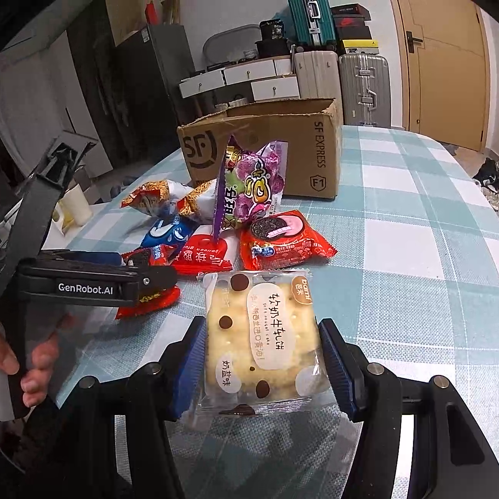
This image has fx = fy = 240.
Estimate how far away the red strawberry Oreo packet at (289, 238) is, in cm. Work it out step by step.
Actual size ≈ 6.6 cm
Edge pixels: (240, 249), (318, 232)
Size in the image = √((318 - 240)² + (249 - 232)²) = 80 px
Distance = focal length · actual size / size in the image = 240 · 6.6 / 80 = 19.8 cm
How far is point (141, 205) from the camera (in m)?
0.260
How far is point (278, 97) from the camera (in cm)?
139.8
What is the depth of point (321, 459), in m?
0.095
